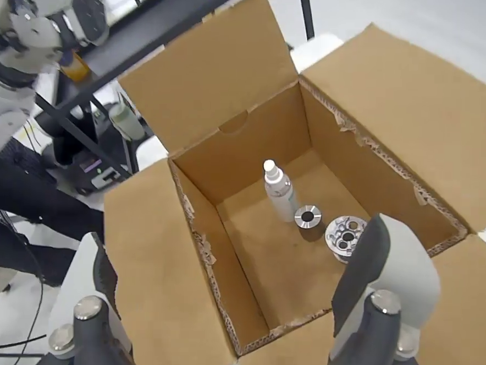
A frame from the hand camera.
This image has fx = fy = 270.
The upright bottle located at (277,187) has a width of 3.8 cm.
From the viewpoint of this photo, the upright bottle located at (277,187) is 36.5 cm away.
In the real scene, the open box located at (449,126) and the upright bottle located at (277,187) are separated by 20.4 cm, point to point.
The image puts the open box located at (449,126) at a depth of 25.6 cm.
